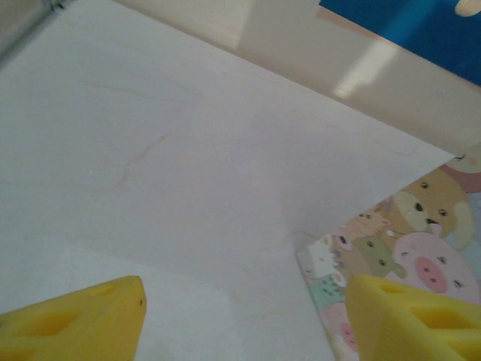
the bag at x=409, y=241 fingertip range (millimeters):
184
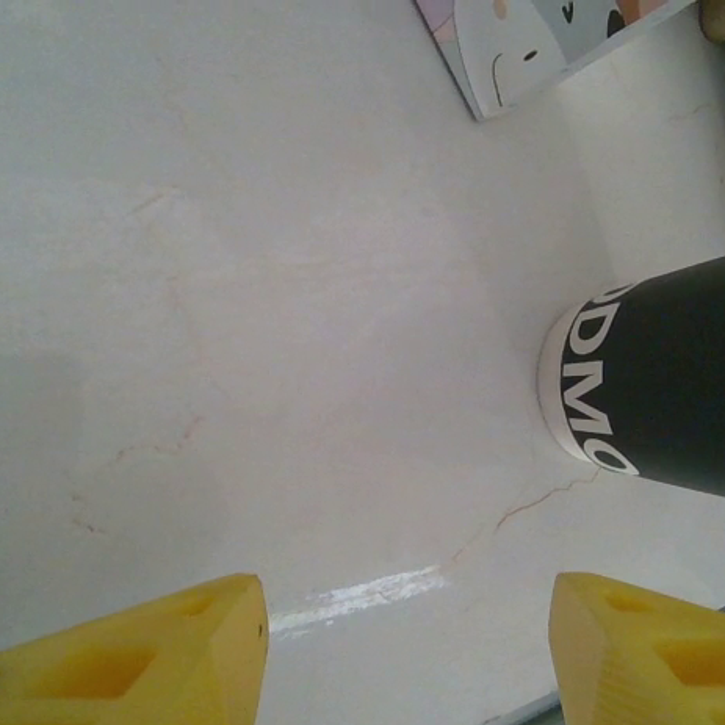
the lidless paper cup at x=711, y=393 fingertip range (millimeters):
103
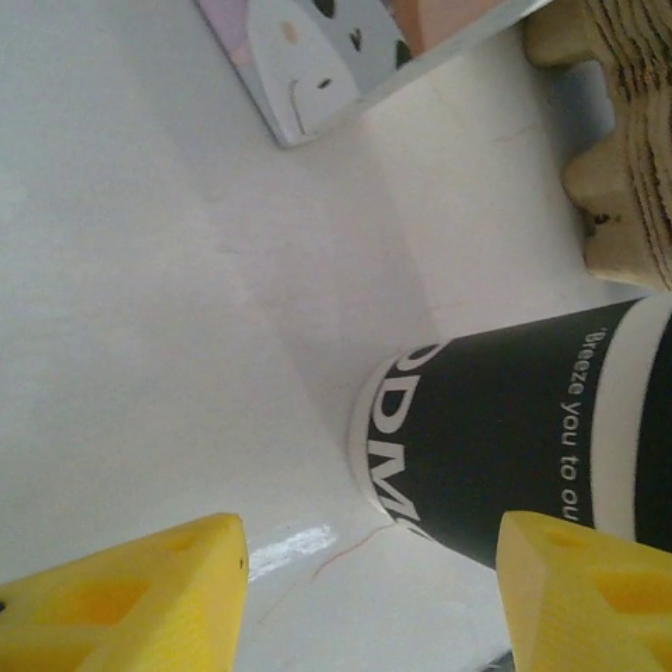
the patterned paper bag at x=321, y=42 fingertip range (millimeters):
121
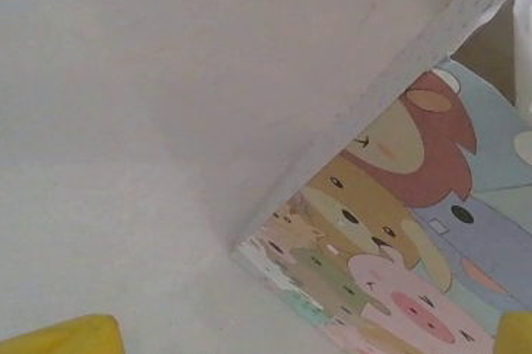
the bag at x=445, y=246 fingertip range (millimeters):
71
